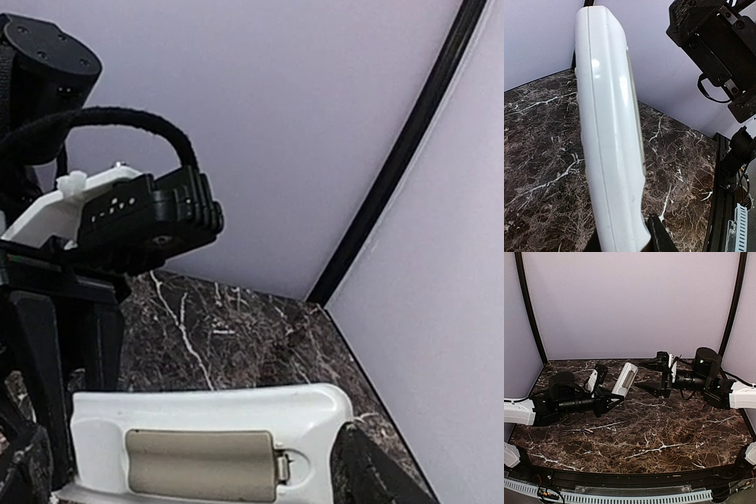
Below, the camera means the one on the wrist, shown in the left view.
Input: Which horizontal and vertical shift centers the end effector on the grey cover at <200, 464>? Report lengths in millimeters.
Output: right: 3, down: 48
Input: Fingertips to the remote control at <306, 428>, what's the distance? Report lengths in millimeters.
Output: 50
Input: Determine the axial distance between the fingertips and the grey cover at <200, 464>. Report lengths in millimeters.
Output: 28
